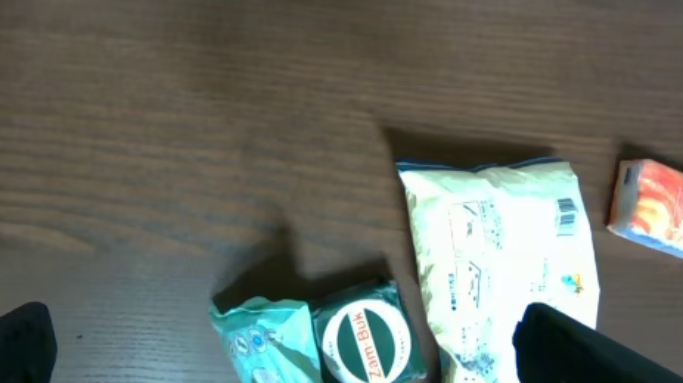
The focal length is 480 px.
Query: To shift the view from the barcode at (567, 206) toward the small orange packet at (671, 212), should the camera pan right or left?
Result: Right
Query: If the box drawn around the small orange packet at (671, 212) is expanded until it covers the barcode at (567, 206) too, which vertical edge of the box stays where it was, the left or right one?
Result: Right
